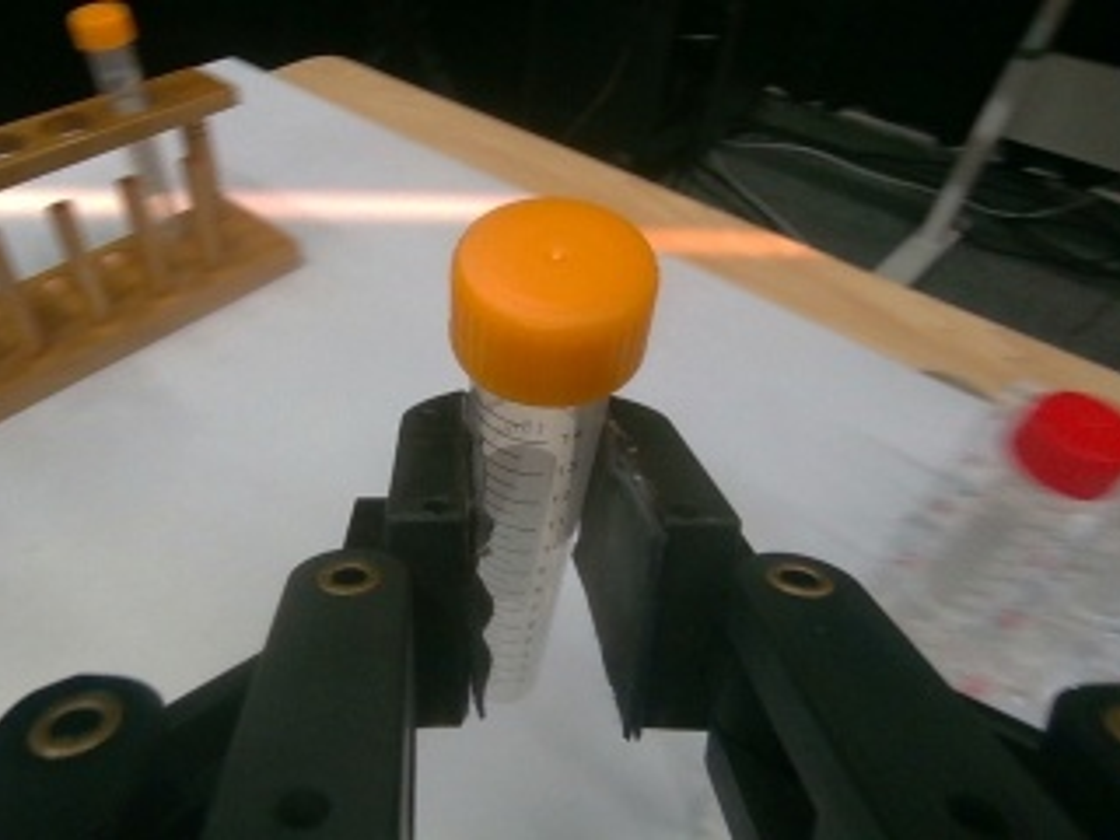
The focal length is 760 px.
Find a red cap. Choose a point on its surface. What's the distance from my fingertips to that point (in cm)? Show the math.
Where the fingertips would meet: pixel (513, 463), depth: about 11.2 cm
Red cap: pixel (1076, 442), depth: about 14.3 cm
Forward = object depth - fingertip depth = 14.3 - 11.2 = 3.1 cm
Right of the fingertips: about 10.9 cm
Down from the fingertips: about -0.2 cm
Distance = sqrt(forward^2 + right^2 + down^2) = sqrt(3.1^2 + 10.9^2 + (-0.2)^2) = 11.3 cm
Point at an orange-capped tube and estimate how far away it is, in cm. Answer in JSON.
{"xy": [554, 260], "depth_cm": 6.1}
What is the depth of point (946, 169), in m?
1.790
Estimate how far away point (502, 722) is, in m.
0.232
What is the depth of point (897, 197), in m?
1.718
